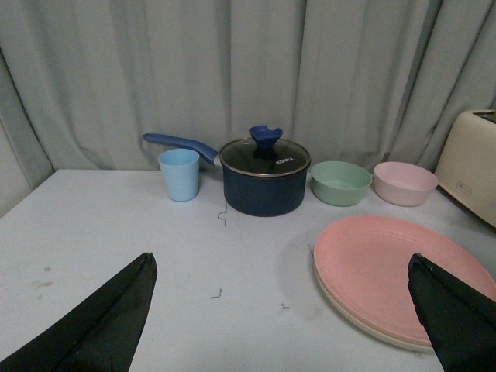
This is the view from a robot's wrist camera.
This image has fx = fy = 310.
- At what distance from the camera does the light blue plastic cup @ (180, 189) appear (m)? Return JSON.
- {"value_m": 0.579}
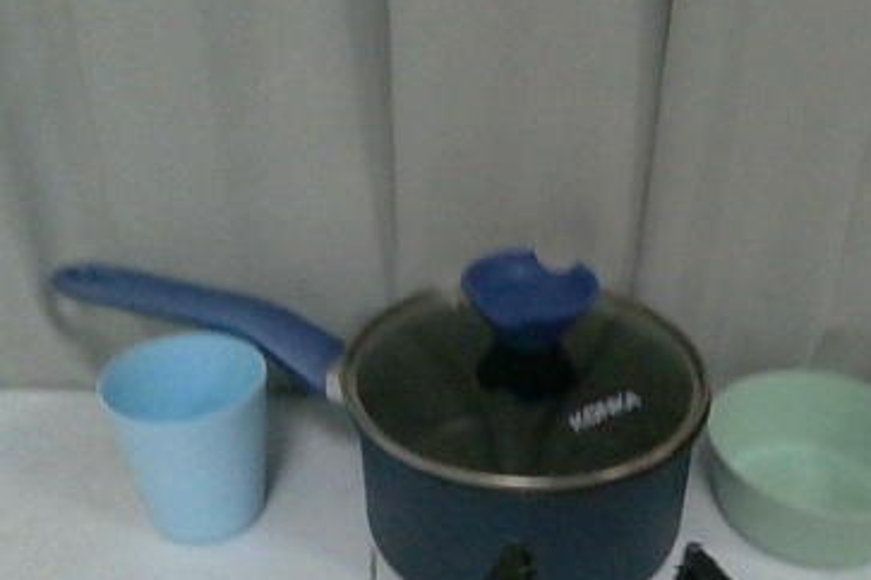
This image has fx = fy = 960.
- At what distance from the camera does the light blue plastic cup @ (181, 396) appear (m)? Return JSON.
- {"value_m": 0.473}
